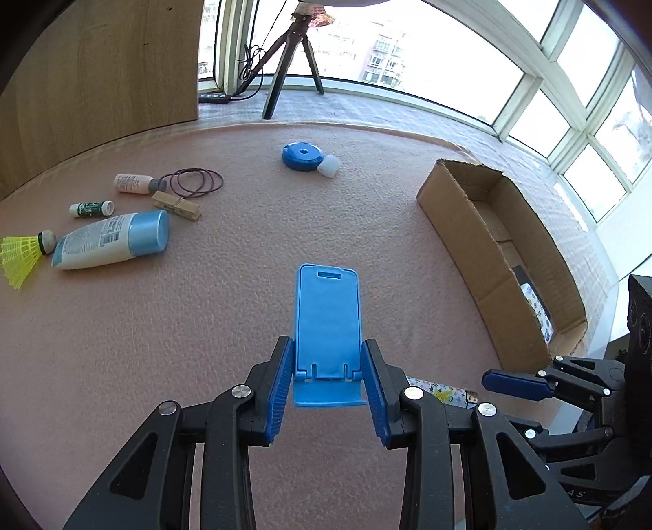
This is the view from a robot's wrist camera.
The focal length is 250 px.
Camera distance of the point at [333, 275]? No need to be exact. The point at [333, 275] is at a depth of 14 centimeters.
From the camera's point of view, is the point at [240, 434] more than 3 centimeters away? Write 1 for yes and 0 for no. 1
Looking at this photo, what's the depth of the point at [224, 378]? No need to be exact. The camera sees the point at [224, 378] at a depth of 15 centimeters.
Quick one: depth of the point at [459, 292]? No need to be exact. The depth of the point at [459, 292] is 24 centimeters.
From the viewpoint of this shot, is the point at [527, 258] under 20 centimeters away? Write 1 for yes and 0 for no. 0
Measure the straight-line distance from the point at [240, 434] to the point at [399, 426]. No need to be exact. Taking depth into account, the point at [240, 434] and the point at [399, 426] are 5 centimeters apart.
